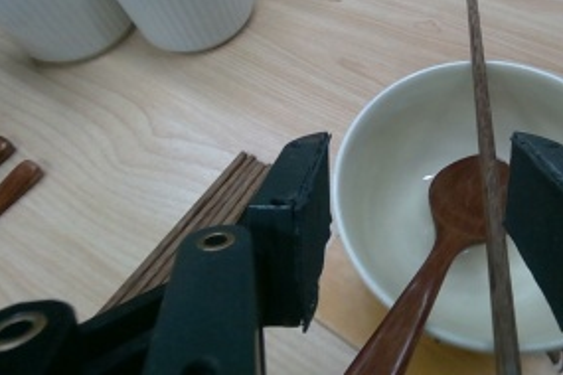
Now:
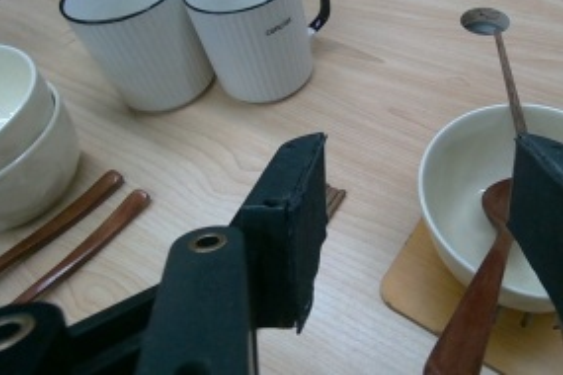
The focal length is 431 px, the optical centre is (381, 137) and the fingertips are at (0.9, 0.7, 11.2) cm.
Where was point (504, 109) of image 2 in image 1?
[466, 68]
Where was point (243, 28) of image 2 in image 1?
out of view
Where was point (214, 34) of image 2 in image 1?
out of view
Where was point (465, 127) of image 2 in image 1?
[411, 91]
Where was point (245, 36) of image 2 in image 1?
out of view
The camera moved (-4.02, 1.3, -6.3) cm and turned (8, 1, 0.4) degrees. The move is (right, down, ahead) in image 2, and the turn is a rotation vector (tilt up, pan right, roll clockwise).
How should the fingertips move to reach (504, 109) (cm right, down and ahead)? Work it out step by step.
In image 1: (466, 68)
Lens distortion: small
Without the rotation = (466, 68) rotated by (-8, -1, -0.4) degrees = (457, 128)
Disparity in x = 457 - 504 = -47 px
Pixels from centre = 457 - 381 = 76 px
Depth = (focal length × move right - pixels from centre × move ahead) / disparity = (431 × (-4.02) - 76 × (-6.3)) / (-47) = (-1732.62 - (-478.8)) / (-47) = -1253.82 / (-47) = 26.7 cm
Right of the camera = (x - centre x) × depth / focal length = (504 - 381) × 26.7 / 431 = 7.6 cm
Down from the camera = (y - centre y) × depth / focal length = (109 - 137) × 26.7 / 431 = -1.7 cm
Offset = (right, down, depth) - fingertips = (7.6, -1.7, 26.7) - (0.9, 0.7, 11.2) = (6.7, -2.4, 15.5) cm
If I closed now, would that point be between the fingertips? no
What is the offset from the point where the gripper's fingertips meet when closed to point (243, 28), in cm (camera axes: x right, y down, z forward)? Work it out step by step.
In image 1: out of view, so can't triangulate
Depth ≈ 31.2 cm
Right of the camera = (x - centre x) × depth / focal length = (243 - 381) × 31.2 / 431 = -10.0 cm
Down from the camera = (y - centre y) × depth / focal length = (28 - 137) × 31.2 / 431 = -7.9 cm
Offset = (right, down, depth) - fingertips = (-10.0, -7.9, 31.2) - (0.9, 0.7, 11.2) = (-10.9, -8.6, 20.0) cm
If I closed now, would that point be between the fingertips? no
